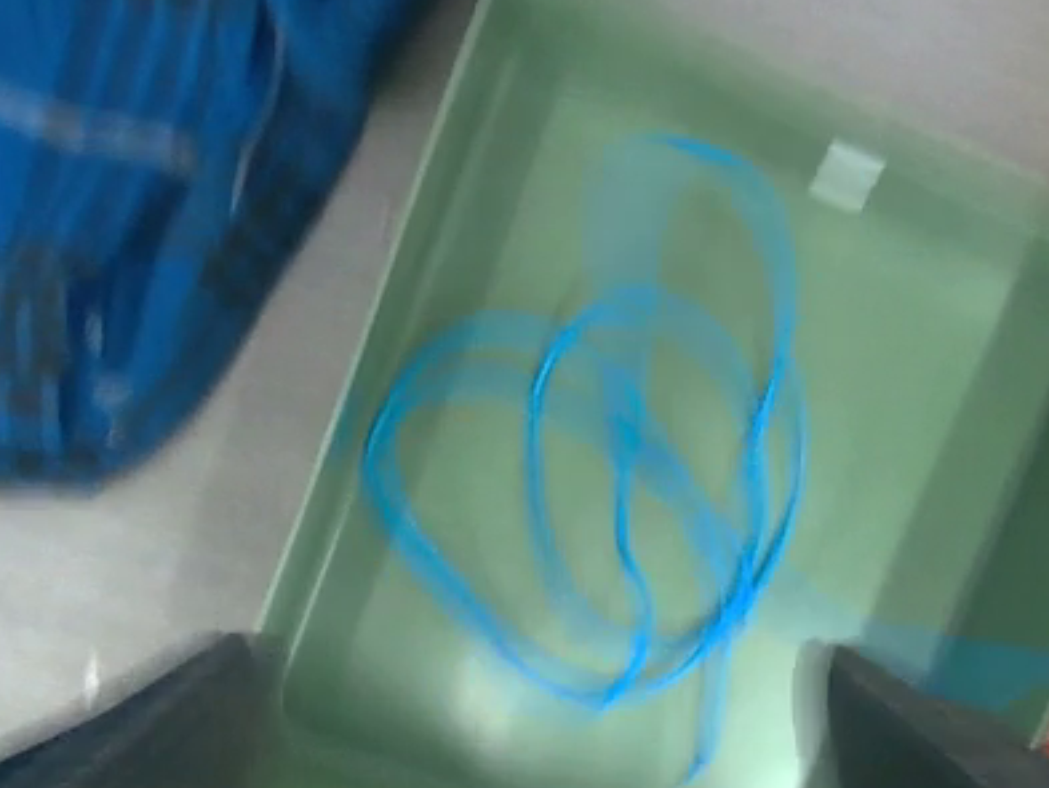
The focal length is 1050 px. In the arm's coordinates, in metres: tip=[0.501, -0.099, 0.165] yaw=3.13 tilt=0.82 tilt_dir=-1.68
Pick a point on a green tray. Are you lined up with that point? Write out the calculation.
Green tray: at (1007, 343)
Going straight down, the gripper lands at: (493, 568)
Gap right in the image ≈ 0.143 m
Gap up in the image ≈ 0.062 m
Image right, in the arm's axes = (cos(yaw), sin(yaw)) = (cos(3.13), sin(3.13)) = (-1.000, 0.012)
Image up, in the arm's axes = (-sin(yaw), cos(yaw)) = (-0.012, -1.000)
Move = gap right * image right + gap up * image up = 0.143 * (-1.000, 0.012) + 0.062 * (-0.012, -1.000) = (-0.144, -0.060) m
Goal = tip + move = (0.501, -0.099) + (-0.144, -0.060) = (0.357, -0.159) m
Distance to move = sqrt((-0.144)^2 + (-0.060)^2) = 0.156 m
Lined up (within 0.02 m)? 0.156 >= 0.02, so no
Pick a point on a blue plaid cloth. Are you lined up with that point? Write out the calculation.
Blue plaid cloth: at (36, 129)
Going straight down, the gripper lands at: (493, 568)
Gap right in the image ≈ -0.108 m
Gap up in the image ≈ 0.108 m
Image right, in the arm's axes = (cos(yaw), sin(yaw)) = (cos(3.13), sin(3.13)) = (-1.000, 0.012)
Image up, in the arm's axes = (-sin(yaw), cos(yaw)) = (-0.012, -1.000)
Move = gap right * image right + gap up * image up = -0.108 * (-1.000, 0.012) + 0.108 * (-0.012, -1.000) = (0.107, -0.109) m
Goal = tip + move = (0.501, -0.099) + (0.107, -0.109) = (0.608, -0.208) m
Distance to move = sqrt(0.107^2 + (-0.109)^2) = 0.153 m
Lined up (within 0.02 m)? 0.153 >= 0.02, so no
